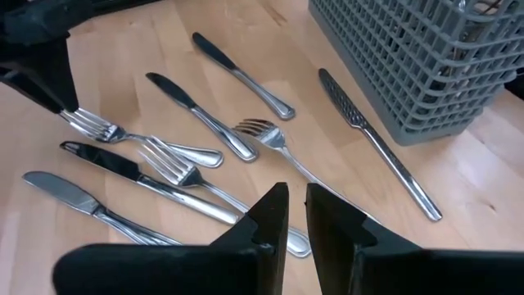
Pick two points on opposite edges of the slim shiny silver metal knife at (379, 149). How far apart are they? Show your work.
Physical size ≈ 21.3 cm
Edges: (318, 73), (437, 220)
Size in the image = √((437 − 318)² + (220 − 73)²) = 189 px
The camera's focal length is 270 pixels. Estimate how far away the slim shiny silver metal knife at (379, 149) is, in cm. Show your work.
Depth = focal length × physical size / size in the image = 270 × 21.3 / 189 = 30.4 cm
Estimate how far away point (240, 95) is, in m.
0.335
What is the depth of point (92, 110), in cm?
33.5
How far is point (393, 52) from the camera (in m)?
0.245
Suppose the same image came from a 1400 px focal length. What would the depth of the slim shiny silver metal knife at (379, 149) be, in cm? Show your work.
Depth = focal length × physical size / size in the image = 1400 × 21.3 / 189 = 157.8 cm
